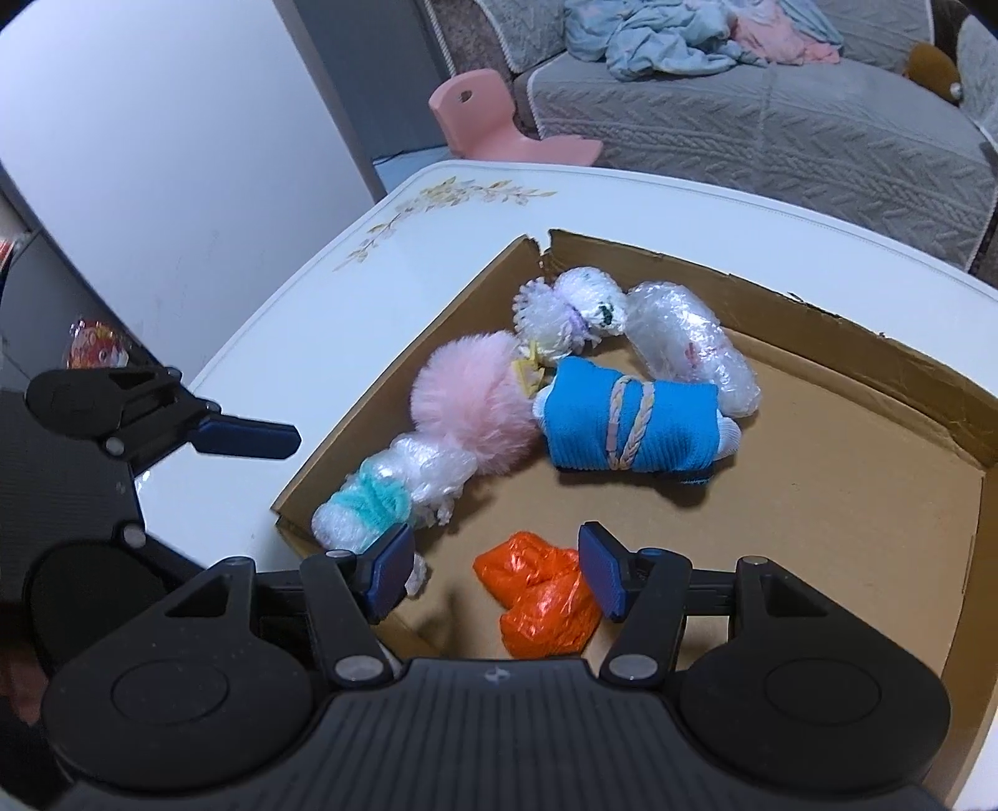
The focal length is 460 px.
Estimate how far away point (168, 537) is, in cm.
29.2
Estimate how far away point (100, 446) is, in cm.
11.3
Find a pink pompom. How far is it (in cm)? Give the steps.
Pixel: (469, 398)
Endpoints: (454, 340), (487, 474)
Apparent size = √((487 - 454)² + (474 - 340)²) = 138 px
Actual size ≈ 6.5 cm
Distance = focal length · actual size / apparent size = 460 · 6.5 / 138 = 21.7 cm
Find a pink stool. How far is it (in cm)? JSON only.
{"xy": [473, 108], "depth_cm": 87.2}
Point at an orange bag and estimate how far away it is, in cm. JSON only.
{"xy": [535, 578], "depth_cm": 16.9}
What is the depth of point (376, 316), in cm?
35.3
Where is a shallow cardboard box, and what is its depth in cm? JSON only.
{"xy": [861, 480], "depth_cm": 17.1}
